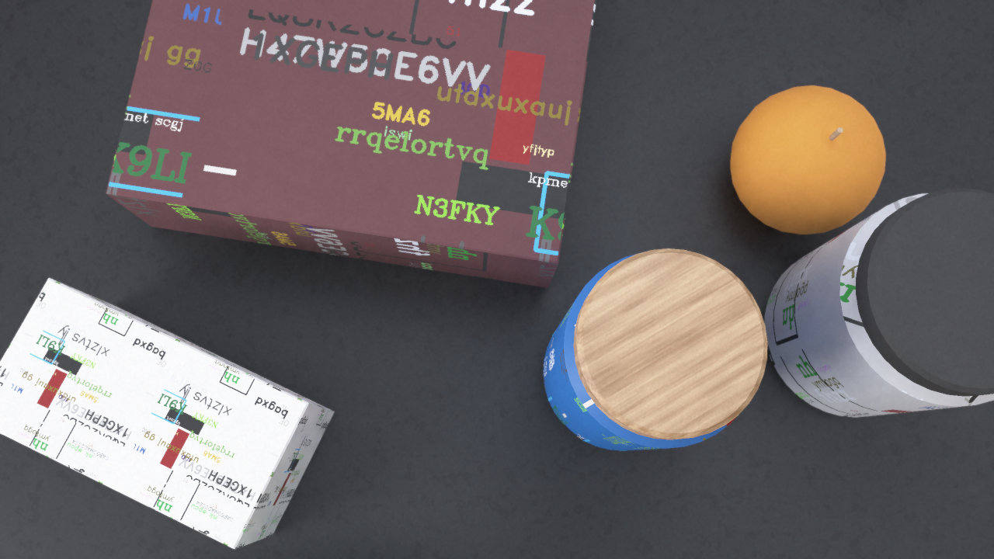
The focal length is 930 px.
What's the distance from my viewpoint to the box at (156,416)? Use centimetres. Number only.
38.2

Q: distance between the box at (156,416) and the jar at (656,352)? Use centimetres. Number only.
20.6

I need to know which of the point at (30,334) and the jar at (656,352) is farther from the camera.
point at (30,334)

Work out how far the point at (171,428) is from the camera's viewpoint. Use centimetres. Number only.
38.2

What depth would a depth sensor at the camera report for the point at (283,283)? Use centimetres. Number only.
46.9

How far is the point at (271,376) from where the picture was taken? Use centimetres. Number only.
46.0

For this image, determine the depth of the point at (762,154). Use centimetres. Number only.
43.1

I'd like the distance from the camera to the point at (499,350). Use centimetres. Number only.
46.5

